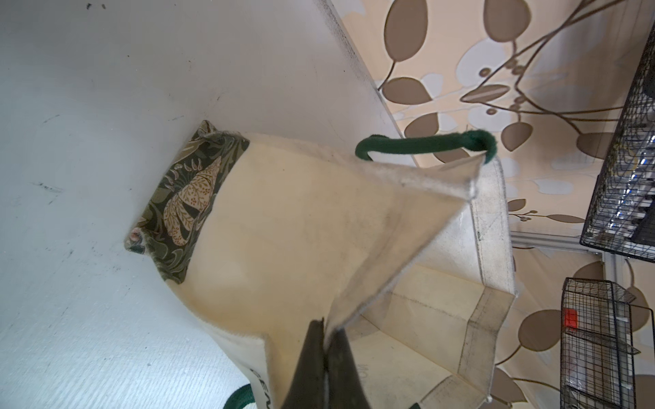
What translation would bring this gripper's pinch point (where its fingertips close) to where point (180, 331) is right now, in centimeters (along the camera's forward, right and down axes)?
(13.0, -14.4, 6.8)

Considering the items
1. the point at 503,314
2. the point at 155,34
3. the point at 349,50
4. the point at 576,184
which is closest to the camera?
the point at 155,34

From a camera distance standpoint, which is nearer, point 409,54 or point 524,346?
point 409,54

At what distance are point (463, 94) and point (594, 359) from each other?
65.0 cm

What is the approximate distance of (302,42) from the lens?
322 mm

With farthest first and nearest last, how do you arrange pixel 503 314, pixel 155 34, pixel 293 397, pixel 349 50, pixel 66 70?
pixel 349 50 → pixel 503 314 → pixel 155 34 → pixel 66 70 → pixel 293 397

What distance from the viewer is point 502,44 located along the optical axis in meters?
0.345

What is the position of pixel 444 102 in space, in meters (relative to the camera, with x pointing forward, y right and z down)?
(0.465, 0.240, -0.193)

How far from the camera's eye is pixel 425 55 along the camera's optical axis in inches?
15.80

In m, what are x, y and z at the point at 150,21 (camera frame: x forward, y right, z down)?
(0.201, -0.155, -0.150)

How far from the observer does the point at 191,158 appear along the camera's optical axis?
22.2 centimetres

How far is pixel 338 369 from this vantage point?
0.226 feet

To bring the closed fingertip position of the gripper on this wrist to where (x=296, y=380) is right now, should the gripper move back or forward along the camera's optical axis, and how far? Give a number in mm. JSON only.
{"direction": "back", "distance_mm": 30}

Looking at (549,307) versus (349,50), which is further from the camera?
(549,307)

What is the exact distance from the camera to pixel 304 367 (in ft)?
0.230

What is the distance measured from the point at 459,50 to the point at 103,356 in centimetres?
56.5

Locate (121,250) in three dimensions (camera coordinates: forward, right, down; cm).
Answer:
(19.2, -17.2, 3.7)

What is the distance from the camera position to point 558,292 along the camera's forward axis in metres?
0.675

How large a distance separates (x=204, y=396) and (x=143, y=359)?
8.0 cm

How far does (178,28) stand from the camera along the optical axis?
0.216 metres

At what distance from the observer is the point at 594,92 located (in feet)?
1.160

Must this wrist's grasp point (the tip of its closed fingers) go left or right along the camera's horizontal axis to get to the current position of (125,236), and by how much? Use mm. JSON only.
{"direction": "left", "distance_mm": 171}

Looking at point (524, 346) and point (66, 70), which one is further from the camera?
point (524, 346)

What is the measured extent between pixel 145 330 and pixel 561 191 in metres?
0.815

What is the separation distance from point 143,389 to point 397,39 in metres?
0.546

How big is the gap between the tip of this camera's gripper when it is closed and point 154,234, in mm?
190

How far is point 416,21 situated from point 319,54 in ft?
0.541
